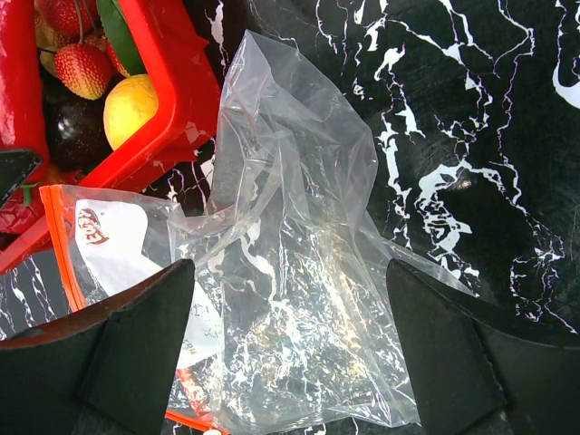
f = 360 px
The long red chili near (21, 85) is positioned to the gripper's left.
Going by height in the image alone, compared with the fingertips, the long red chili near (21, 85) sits higher.
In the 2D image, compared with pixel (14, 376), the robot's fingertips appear higher.
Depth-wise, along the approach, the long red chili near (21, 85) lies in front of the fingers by 14.2 cm.
